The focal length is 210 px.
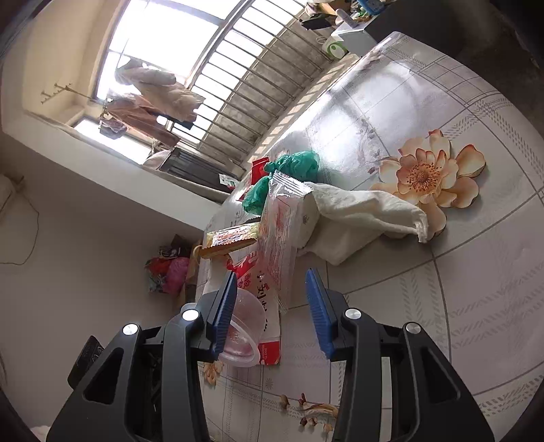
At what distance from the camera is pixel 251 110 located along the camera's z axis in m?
2.112

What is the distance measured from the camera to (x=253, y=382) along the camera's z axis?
0.211 metres

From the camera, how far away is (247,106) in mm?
2063

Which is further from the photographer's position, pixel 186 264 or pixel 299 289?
pixel 186 264

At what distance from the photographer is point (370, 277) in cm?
15.4

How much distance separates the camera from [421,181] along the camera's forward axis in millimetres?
138

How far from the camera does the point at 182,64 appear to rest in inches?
64.18

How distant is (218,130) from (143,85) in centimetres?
117.3

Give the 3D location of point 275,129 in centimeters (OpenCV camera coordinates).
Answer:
(5.6, -101.0, 204.9)

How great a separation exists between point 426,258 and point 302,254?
14.0 centimetres

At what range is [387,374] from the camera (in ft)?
0.341

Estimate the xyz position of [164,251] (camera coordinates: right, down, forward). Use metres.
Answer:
(-0.806, 0.196, 1.442)

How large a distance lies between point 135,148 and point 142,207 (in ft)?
5.588

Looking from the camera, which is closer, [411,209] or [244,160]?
[411,209]

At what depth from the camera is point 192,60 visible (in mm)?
1614

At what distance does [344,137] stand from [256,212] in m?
0.160

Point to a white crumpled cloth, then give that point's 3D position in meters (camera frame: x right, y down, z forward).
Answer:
[357,214], at (0.068, -0.009, 0.155)

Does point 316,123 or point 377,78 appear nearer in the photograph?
point 377,78
